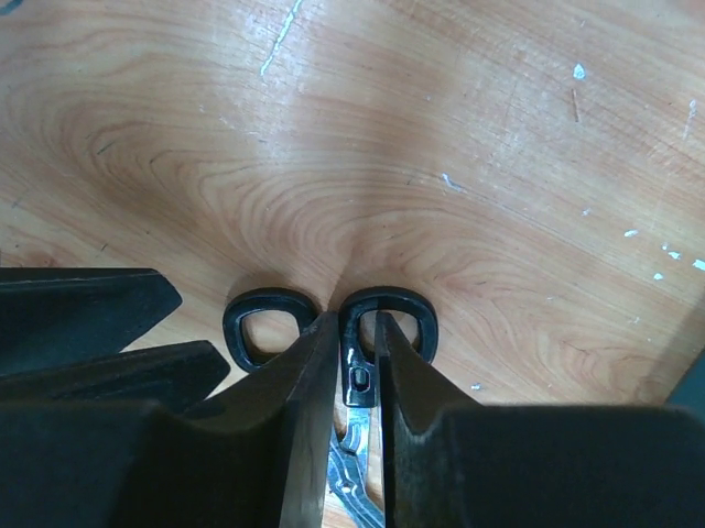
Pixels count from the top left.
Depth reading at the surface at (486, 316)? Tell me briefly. Close to 0.146 meters.
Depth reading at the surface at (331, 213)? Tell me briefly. Close to 0.134 meters.
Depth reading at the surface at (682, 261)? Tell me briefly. Close to 0.131 meters.
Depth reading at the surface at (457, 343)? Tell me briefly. Close to 0.152 meters.
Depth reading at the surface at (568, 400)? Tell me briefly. Close to 0.161 meters.
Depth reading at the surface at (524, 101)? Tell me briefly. Close to 0.114 meters.
